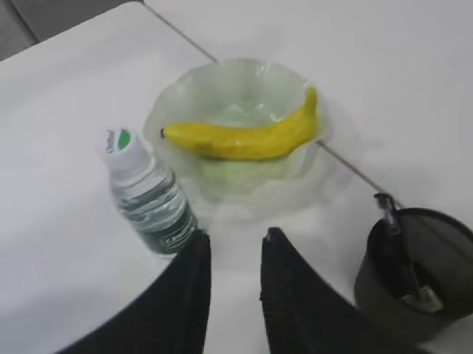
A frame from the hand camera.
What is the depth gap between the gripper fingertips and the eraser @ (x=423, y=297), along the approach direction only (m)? In the gripper's forward direction, the gap from the tips to the eraser @ (x=423, y=297) measures 0.14 m.
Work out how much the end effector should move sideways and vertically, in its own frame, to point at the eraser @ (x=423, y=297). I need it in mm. In the gripper's frame, pointing the fingers straight at the eraser @ (x=423, y=297) calls for a shift of 170 mm right and 171 mm down.
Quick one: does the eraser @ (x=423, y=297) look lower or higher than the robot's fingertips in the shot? In the shot, the eraser @ (x=423, y=297) appears lower than the robot's fingertips.
